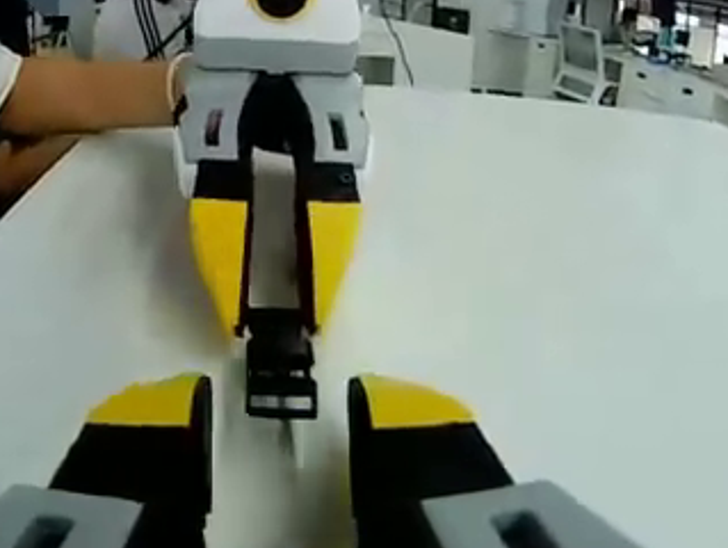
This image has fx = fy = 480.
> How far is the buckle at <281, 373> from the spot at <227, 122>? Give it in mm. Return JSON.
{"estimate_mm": 114}
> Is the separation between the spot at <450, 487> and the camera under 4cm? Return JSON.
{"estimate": false}
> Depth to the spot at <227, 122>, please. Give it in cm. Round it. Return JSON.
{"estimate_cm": 19}
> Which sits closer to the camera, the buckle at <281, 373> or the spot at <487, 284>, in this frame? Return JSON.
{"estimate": "buckle at <281, 373>"}
